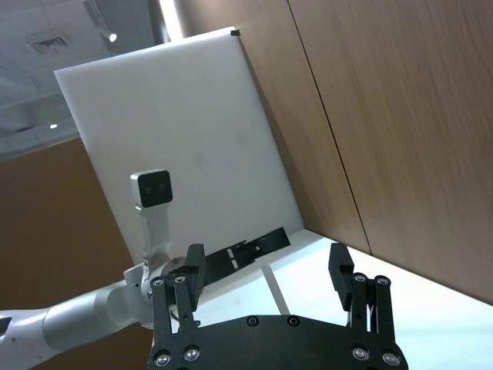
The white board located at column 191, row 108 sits 905 mm from the camera.
